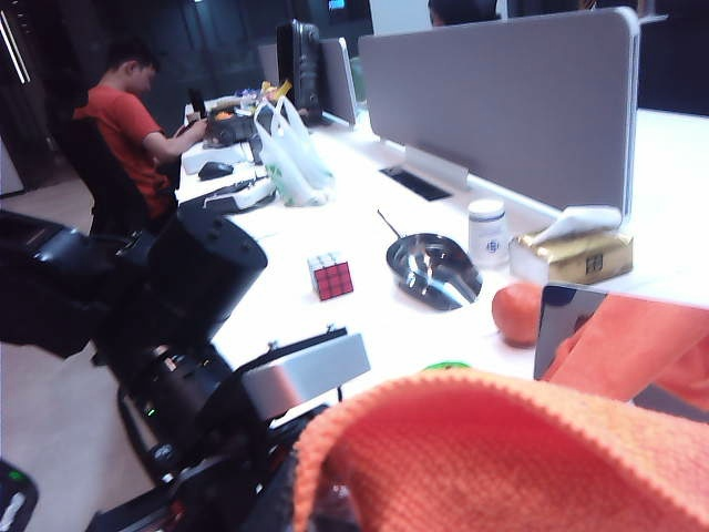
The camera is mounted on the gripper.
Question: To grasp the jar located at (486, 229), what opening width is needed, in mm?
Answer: 61 mm

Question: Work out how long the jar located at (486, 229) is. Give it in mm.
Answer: 107 mm

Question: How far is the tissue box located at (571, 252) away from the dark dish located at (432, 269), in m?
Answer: 0.194 m

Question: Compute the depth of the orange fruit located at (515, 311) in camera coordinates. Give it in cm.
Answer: 57.7 cm

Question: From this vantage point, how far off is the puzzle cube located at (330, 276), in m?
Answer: 0.778 m

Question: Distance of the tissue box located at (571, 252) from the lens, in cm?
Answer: 67.8 cm

